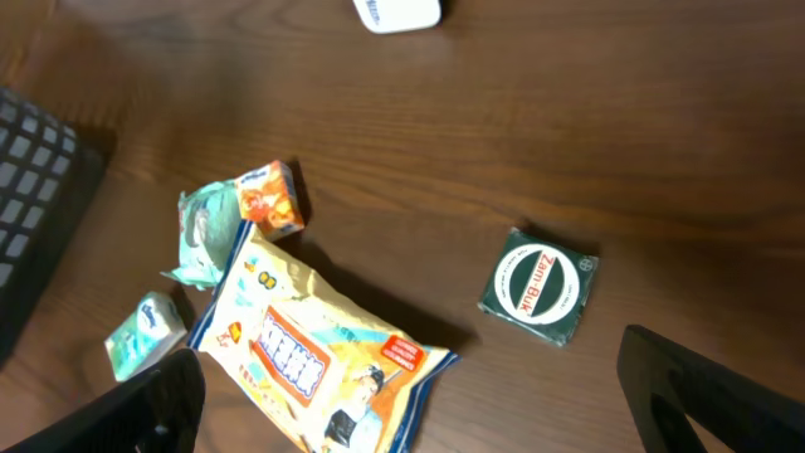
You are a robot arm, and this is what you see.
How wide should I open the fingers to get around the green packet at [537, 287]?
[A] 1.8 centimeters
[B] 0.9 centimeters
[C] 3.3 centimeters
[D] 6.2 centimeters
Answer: [D] 6.2 centimeters
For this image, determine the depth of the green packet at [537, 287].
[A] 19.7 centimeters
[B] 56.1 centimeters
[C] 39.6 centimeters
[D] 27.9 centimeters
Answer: [D] 27.9 centimeters
